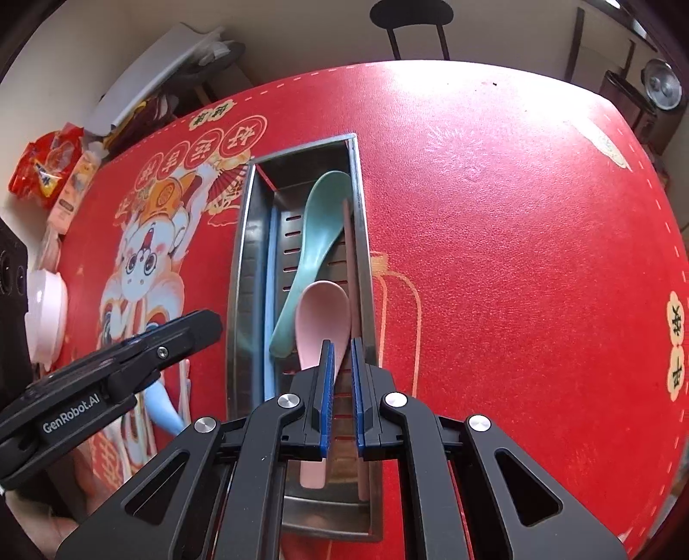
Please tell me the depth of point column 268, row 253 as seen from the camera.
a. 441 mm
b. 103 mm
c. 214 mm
c. 214 mm
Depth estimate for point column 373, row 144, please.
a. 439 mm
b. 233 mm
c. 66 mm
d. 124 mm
b. 233 mm
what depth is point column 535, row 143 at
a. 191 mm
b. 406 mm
a. 191 mm
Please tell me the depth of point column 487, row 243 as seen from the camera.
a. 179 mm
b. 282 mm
a. 179 mm
